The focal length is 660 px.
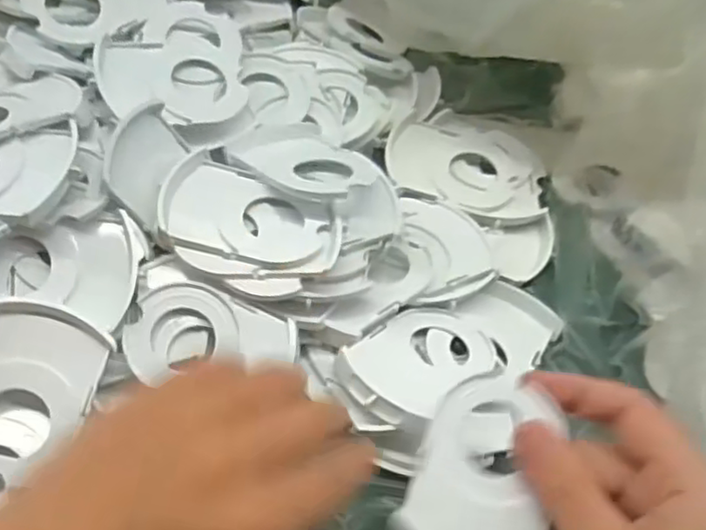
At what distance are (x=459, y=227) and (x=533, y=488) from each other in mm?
171

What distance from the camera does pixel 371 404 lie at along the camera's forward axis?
298mm

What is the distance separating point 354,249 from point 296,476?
0.477 ft

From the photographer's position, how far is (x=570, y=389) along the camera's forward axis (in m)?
0.272

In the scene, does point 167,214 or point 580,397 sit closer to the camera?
point 580,397

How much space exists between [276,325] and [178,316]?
0.046m

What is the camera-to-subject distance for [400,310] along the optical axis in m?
0.342

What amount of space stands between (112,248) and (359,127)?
6.46 inches

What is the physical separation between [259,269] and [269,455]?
0.116m

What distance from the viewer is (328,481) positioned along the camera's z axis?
222mm

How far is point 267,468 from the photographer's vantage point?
205 mm

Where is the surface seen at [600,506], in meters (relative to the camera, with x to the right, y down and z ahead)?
(0.089, 0.089, 0.241)

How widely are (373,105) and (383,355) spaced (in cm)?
16.2

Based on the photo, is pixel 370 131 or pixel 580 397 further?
pixel 370 131

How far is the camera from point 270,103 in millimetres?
388

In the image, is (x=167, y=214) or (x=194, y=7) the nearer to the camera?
(x=167, y=214)

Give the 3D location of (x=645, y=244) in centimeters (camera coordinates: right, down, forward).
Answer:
(15.3, -0.7, 38.2)

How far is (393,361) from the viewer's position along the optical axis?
320 mm

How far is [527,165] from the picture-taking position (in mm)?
435

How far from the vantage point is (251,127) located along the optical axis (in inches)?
14.64

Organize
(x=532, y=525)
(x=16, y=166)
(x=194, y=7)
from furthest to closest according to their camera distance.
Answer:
(x=194, y=7) > (x=16, y=166) > (x=532, y=525)

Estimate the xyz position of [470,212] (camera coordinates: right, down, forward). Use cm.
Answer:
(6.5, -2.7, 40.0)

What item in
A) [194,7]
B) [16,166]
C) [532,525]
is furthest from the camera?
[194,7]
